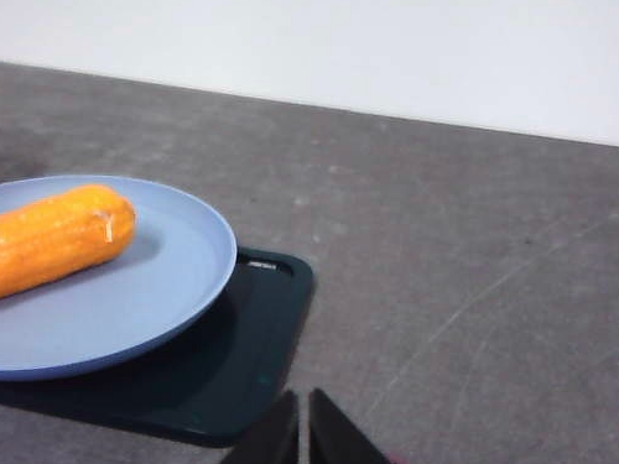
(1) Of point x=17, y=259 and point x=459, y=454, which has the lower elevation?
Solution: point x=459, y=454
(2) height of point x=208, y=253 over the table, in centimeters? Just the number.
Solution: 1.8
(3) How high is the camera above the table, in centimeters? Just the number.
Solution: 20.9
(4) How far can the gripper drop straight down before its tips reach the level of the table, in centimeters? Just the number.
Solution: 11.7
